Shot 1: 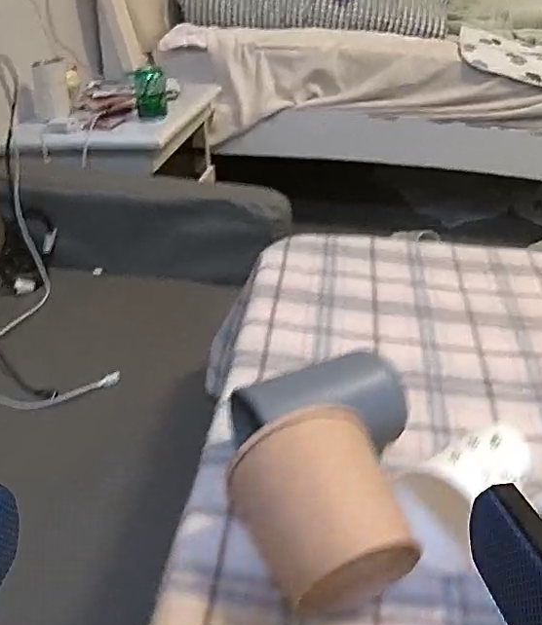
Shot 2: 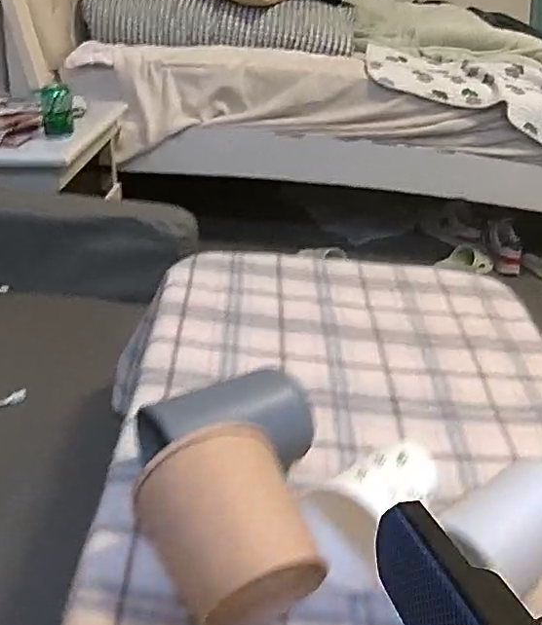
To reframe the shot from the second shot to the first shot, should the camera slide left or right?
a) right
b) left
b)
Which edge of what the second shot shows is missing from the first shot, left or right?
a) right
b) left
a)
